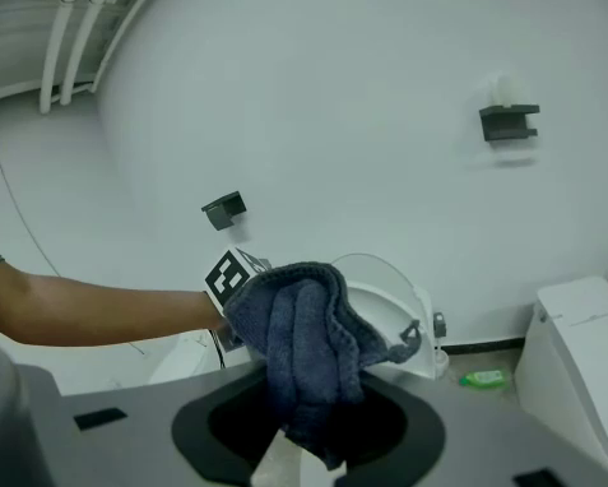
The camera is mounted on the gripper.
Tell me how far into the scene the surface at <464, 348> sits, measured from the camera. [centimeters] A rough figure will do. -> about 73 centimeters
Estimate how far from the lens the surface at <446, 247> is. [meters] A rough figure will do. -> about 0.62 meters
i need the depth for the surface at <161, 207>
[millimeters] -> about 1120 millimeters
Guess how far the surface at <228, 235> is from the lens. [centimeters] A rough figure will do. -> about 100 centimeters
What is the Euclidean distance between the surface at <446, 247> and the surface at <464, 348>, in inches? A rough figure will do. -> about 24 inches
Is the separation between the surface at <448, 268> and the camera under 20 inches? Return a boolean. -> false
